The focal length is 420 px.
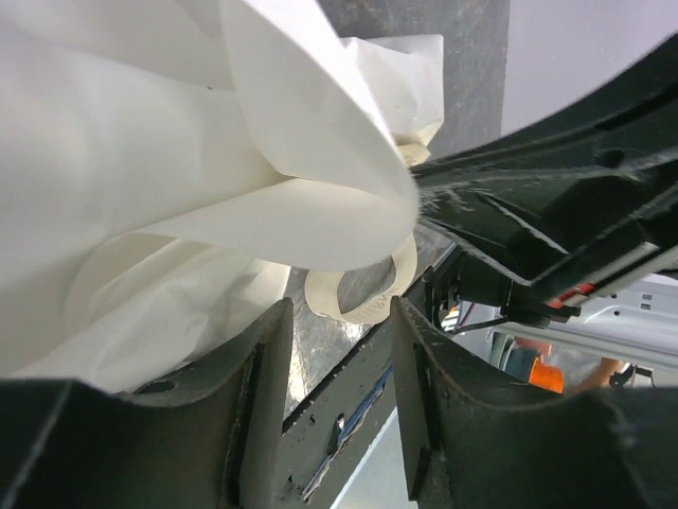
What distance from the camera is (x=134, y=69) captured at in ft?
0.489

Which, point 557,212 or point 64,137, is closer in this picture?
point 64,137

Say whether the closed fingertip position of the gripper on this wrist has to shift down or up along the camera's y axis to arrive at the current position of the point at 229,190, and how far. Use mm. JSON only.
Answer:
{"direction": "up", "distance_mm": 47}

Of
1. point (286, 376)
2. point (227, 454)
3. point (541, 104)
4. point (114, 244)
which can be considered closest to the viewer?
point (227, 454)

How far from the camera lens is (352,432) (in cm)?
36.1

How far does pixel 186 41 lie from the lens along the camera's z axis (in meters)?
0.162

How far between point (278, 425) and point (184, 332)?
0.070 meters

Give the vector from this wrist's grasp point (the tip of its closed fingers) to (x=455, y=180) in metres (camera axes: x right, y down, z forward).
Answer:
(0.043, -0.047, 0.008)

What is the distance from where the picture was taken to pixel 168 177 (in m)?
0.164

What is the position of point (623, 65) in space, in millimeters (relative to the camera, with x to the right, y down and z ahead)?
(418, -287, 615)

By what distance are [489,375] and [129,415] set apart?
2.51 inches

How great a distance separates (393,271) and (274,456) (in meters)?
0.275

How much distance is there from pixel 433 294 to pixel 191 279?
14.26 inches

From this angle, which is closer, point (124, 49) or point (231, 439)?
point (231, 439)

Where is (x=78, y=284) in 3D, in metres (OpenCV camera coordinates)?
(-0.095, 0.010, 0.146)

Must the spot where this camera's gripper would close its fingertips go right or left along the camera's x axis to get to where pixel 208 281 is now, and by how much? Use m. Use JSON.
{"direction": "left", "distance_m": 0.054}

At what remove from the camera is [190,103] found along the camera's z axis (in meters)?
0.166

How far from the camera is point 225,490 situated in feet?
0.231

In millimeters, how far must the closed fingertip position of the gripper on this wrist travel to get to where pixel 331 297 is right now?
126

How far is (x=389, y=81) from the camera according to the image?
0.682ft

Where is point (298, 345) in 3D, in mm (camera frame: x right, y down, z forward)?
(-31, 59, 276)

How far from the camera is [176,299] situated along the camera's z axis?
0.161 meters

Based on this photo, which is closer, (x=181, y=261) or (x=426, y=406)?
(x=426, y=406)

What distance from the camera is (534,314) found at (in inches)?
18.89

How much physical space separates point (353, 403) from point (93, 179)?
0.283m

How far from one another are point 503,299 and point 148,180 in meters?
0.448

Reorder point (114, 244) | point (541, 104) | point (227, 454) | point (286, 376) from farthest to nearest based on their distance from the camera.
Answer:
point (541, 104), point (114, 244), point (286, 376), point (227, 454)
